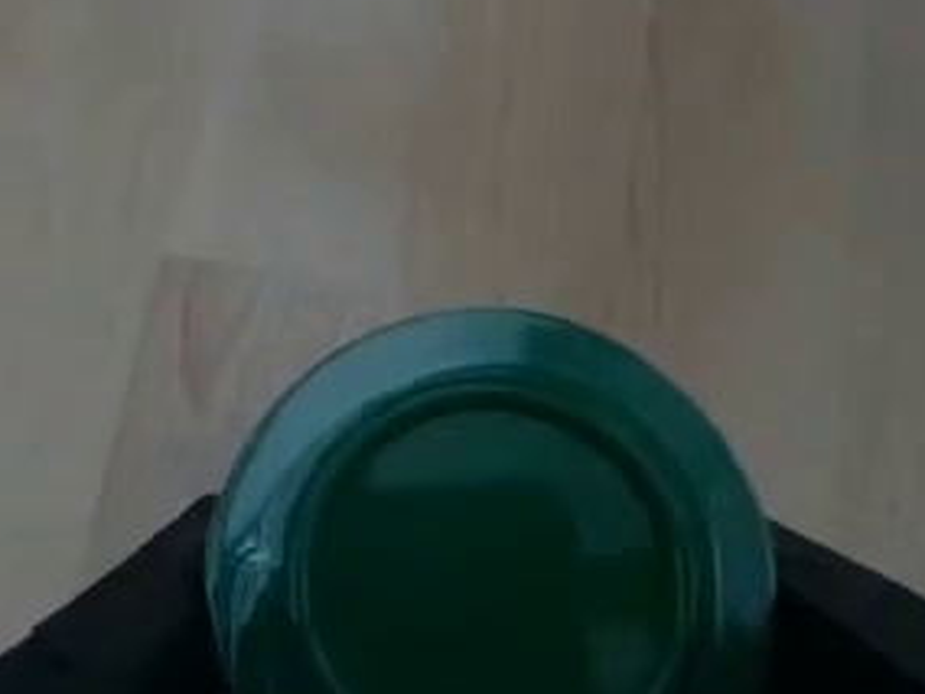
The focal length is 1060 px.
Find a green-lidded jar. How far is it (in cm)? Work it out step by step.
Location: (496, 549)
Opposite edges: (229, 678), (763, 518)
Span in pixels = sqrt((763 - 229)^2 + (678 - 518)^2) = 557 px
Actual span ≈ 4.4 cm
Distance from the camera = focal length * actual span / span in pixels = 1060 * 4.4 / 557 = 8.4 cm
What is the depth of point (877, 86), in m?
0.21
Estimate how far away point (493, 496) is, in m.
0.08
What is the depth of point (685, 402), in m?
0.09
